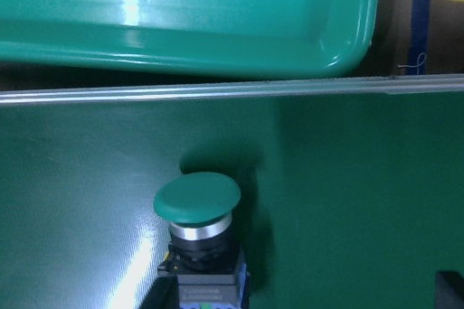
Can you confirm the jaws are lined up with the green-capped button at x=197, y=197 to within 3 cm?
no
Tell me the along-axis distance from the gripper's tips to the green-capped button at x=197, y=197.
Around 2.7 cm forward.
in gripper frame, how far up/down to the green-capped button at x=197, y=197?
You'd move 2.6 cm up.
